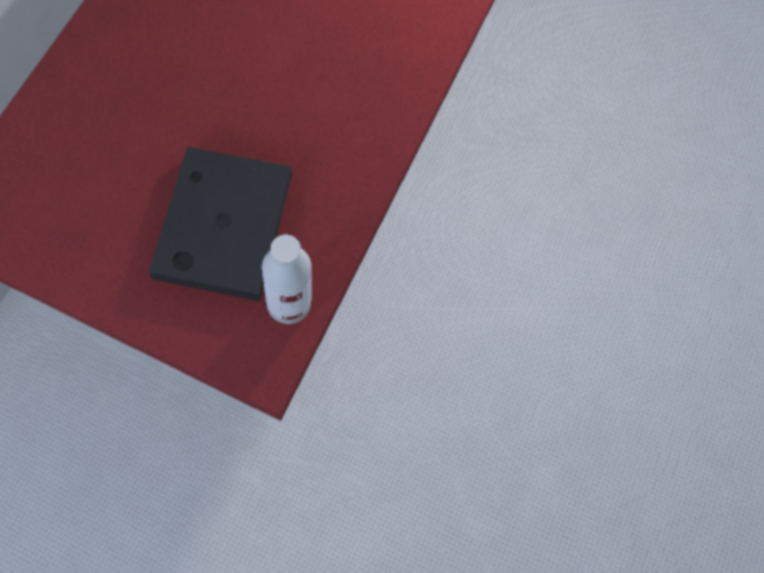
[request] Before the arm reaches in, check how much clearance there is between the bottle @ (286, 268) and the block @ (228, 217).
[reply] 0.7 centimeters
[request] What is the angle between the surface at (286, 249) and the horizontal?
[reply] 0°
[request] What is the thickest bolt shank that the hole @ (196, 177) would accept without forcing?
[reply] 1.6 centimeters
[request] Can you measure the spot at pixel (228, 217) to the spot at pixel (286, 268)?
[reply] 18.4 centimeters
